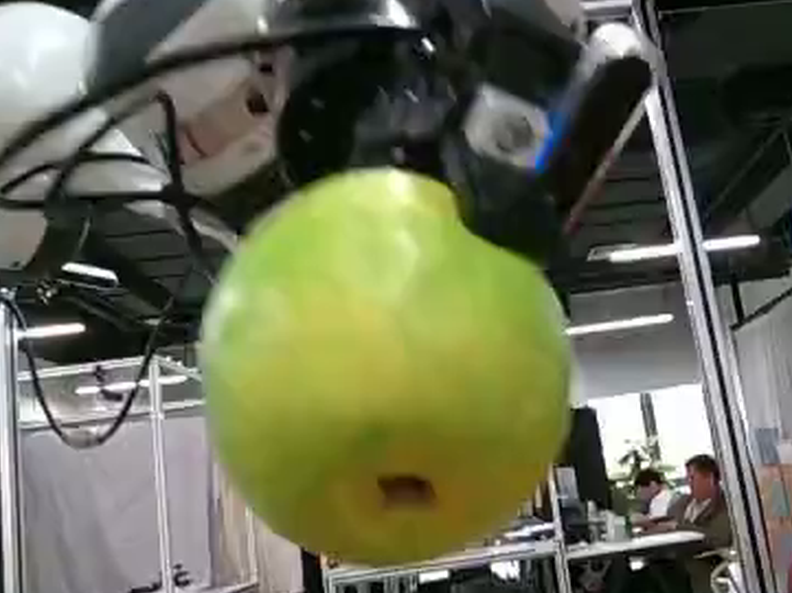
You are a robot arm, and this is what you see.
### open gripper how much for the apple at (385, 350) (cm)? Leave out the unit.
10.5

